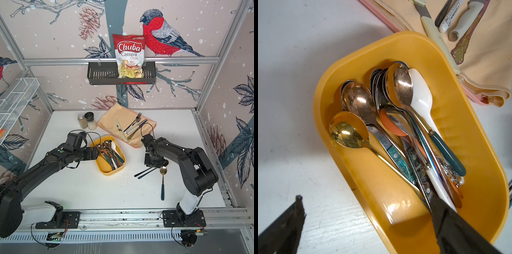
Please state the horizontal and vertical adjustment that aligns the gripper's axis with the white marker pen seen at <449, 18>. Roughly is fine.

6 inches right and 5 inches up

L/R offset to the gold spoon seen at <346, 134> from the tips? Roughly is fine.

1 inch left

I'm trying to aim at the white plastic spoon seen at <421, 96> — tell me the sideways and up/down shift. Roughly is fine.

3 inches right and 1 inch up

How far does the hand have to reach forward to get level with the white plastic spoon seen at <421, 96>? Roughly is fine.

~5 inches

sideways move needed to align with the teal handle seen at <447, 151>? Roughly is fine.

5 inches right

